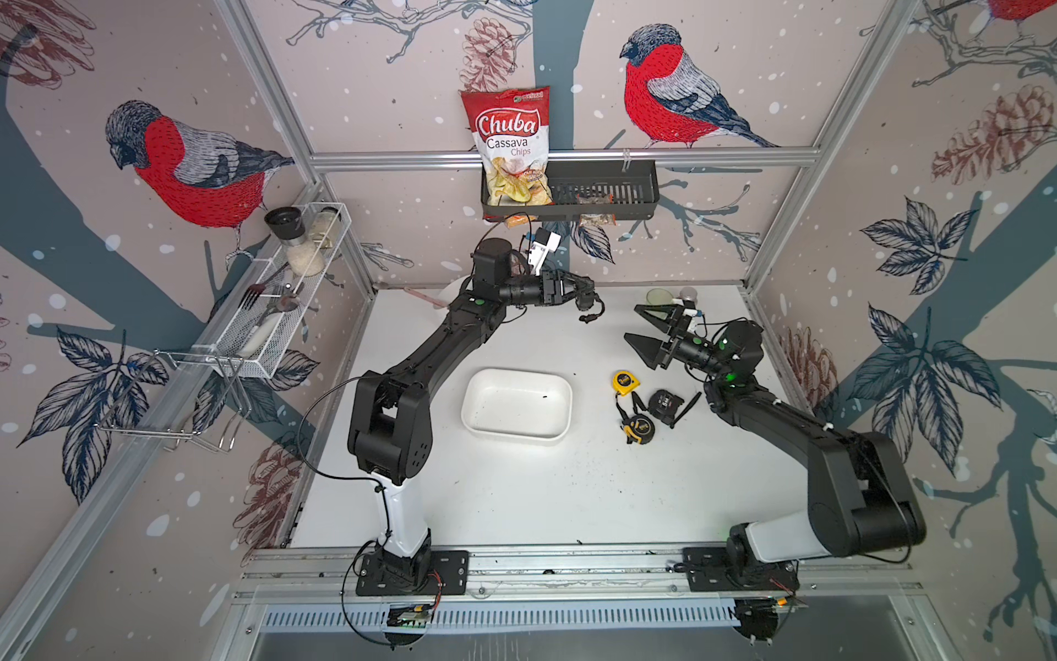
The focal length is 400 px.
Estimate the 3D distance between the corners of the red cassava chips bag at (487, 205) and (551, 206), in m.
0.146
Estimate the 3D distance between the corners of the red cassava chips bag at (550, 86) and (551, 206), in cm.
23.8
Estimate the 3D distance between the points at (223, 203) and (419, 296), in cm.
42.8
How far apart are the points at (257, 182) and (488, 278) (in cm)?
54.7
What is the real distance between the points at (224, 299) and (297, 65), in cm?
48.9
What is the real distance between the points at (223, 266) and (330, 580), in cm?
61.6
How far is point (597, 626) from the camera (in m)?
0.698
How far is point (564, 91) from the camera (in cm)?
87.6
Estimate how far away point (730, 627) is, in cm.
69.7
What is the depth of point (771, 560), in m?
0.609
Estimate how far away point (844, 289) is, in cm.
89.3
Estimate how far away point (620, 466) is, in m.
0.878
